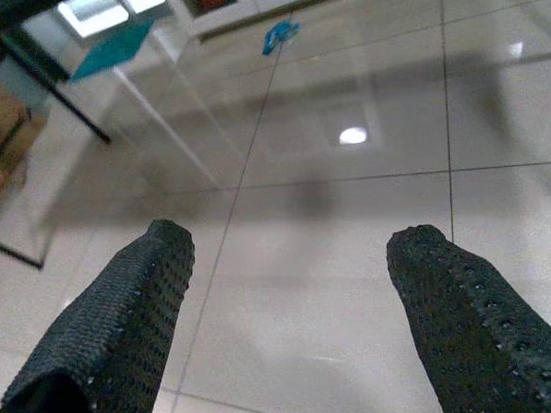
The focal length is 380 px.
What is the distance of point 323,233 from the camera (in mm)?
859

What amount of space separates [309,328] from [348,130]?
1.717ft

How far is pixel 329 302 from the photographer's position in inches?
30.23

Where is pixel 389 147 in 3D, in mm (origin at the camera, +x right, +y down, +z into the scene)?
(275, -142, 906)

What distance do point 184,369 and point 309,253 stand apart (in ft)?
1.270

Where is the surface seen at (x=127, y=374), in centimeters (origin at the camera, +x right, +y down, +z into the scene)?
(-2.4, 2.8, 6.0)

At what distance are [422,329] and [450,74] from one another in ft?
3.326

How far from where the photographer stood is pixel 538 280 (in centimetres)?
62.6

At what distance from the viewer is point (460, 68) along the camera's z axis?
935 mm

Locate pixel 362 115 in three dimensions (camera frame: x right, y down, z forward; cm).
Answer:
(23.2, -24.3, 99.7)

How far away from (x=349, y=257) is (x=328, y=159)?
0.286 meters

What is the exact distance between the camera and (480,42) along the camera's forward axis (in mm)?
949

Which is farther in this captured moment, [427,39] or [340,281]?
[427,39]

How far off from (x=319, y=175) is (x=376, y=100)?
0.864ft

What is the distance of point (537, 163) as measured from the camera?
0.736m

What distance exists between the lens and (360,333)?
709 mm

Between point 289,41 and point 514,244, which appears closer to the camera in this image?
point 514,244

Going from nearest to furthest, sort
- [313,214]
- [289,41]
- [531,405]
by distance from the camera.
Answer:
1. [531,405]
2. [313,214]
3. [289,41]

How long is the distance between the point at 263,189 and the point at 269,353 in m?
0.434

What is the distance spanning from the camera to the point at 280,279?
84.5 centimetres

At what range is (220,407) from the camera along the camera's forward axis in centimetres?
75.2

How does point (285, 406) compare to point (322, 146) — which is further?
point (322, 146)

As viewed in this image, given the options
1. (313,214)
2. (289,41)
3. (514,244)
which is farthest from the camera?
(289,41)
